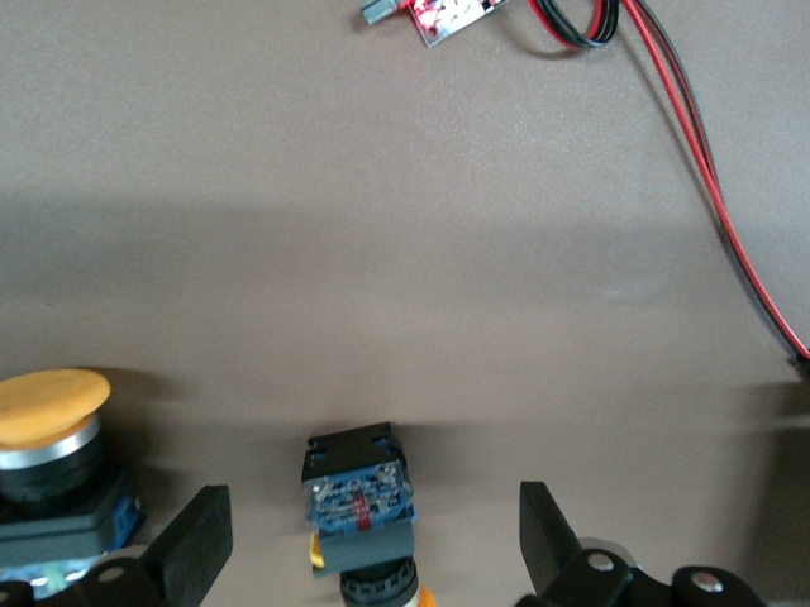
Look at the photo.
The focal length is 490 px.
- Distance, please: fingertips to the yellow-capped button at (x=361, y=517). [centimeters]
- It's 1.0 cm.
